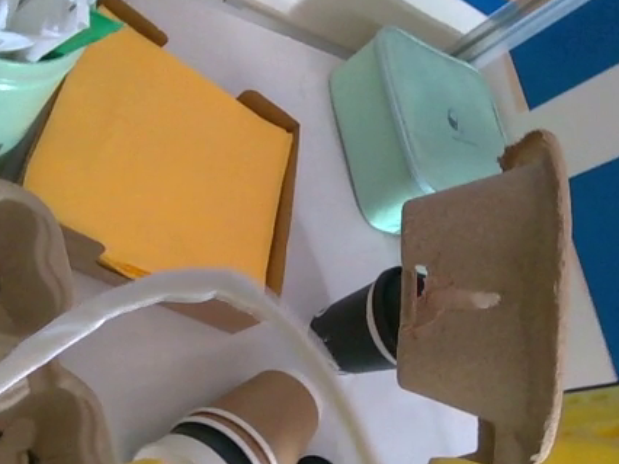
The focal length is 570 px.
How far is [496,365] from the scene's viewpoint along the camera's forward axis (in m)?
0.162

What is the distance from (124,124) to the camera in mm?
438

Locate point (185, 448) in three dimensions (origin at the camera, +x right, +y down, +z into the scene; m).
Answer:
(-0.077, 0.134, 0.341)

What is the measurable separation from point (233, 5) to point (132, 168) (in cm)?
32.9

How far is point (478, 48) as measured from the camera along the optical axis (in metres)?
0.854

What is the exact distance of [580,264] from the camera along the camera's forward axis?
744 mm

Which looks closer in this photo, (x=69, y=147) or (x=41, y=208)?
(x=41, y=208)

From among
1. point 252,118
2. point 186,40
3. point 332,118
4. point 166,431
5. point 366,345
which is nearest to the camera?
point 166,431

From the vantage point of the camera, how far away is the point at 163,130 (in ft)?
1.514

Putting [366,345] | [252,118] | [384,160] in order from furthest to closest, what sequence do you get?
[384,160], [252,118], [366,345]

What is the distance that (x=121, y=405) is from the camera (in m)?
0.392

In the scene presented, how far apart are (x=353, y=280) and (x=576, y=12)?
18.99 inches

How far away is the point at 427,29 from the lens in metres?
0.829

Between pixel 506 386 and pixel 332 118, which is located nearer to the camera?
pixel 506 386

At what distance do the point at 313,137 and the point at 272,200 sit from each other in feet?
0.569

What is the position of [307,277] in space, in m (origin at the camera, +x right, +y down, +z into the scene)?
(-0.003, 0.046, 0.573)

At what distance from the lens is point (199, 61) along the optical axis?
22.91 inches

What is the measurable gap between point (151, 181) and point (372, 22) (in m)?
0.467

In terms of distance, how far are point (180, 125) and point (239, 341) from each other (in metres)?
0.187

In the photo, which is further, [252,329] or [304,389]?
[252,329]

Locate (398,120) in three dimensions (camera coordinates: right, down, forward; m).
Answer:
(0.097, -0.121, 0.640)

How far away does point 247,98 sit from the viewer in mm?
535

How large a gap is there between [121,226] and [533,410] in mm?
322
